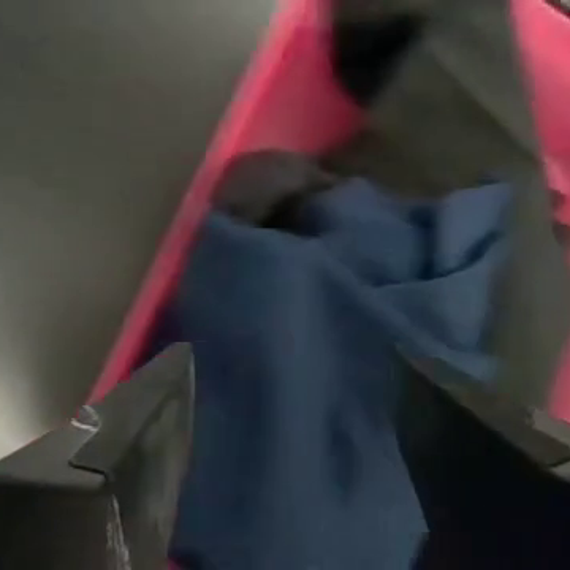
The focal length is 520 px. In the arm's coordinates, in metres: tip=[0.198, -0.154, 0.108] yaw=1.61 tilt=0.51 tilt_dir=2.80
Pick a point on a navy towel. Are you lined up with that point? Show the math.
Navy towel: at (304, 317)
Spot straight below the gripper: (273, 362)
Error right in the image ≈ 0.007 m
Error up in the image ≈ 0.012 m
Image right, in the arm's axes = (cos(yaw), sin(yaw)) = (cos(1.61), sin(1.61)) = (-0.039, 0.999)
Image up, in the arm's axes = (-sin(yaw), cos(yaw)) = (-0.999, -0.039)
Move = error right × image right + error up × image up = 0.007 × (-0.039, 0.999) + 0.012 × (-0.999, -0.039) = (-0.012, 0.007) m
Target = tip + move = (0.198, -0.154) + (-0.012, 0.007) = (0.186, -0.147) m
Length of the move = √((-0.012)² + 0.007²) = 0.014 m
Lined up (within 0.02 m)? 0.014 < 0.02, so yes
